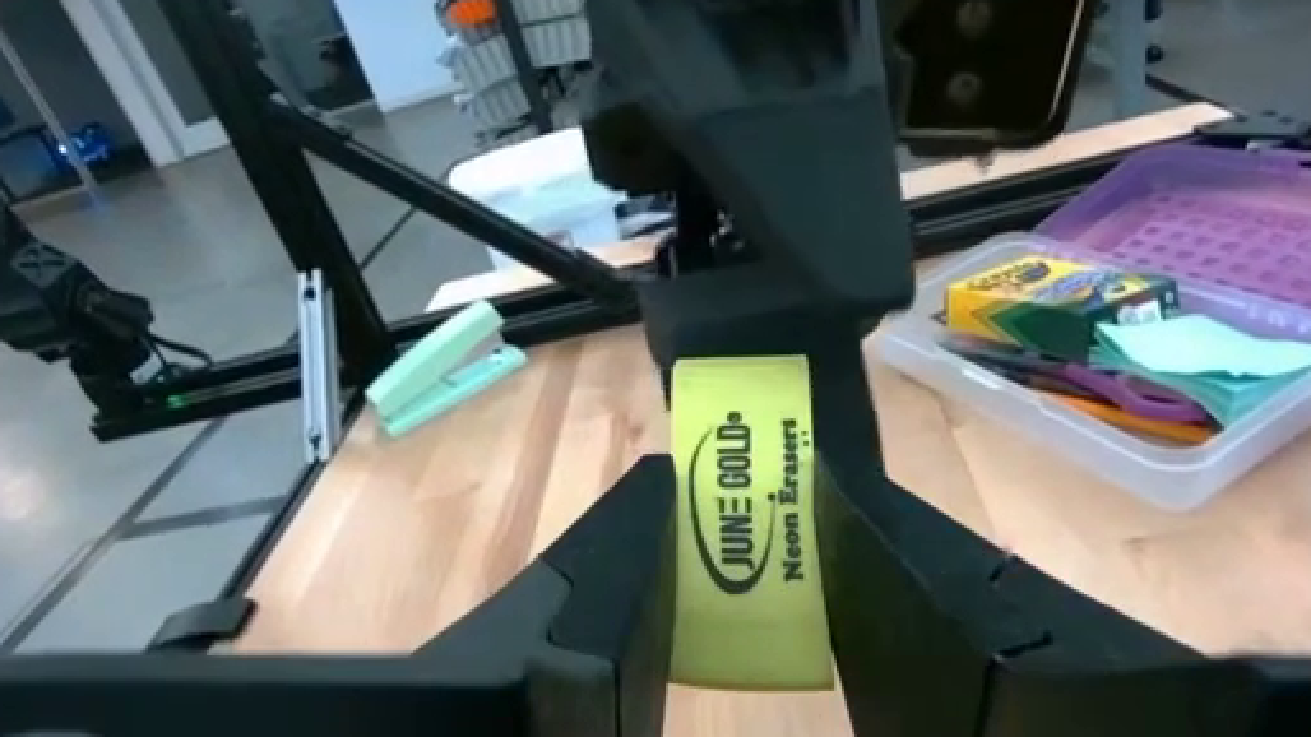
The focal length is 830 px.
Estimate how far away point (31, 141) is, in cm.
507.8
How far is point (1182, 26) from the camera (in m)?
3.556
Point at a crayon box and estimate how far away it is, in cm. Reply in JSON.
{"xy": [1057, 291], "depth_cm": 44.1}
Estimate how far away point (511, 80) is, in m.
2.596
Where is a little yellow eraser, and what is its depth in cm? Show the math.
Location: (738, 521)
Endpoints: (752, 358), (752, 689)
Apparent span = 689 - 358 = 331 px
Actual span ≈ 4.3 cm
Depth = focal length * actual span / apparent span = 830 * 4.3 / 331 = 10.8 cm
